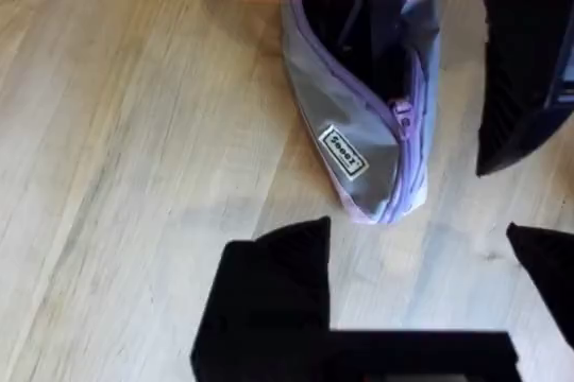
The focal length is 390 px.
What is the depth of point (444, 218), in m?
0.34
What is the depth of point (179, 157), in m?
0.32
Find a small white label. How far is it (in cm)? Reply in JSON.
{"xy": [349, 158], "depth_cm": 27.4}
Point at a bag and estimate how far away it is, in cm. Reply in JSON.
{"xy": [370, 128], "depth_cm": 24.9}
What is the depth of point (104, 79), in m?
0.32
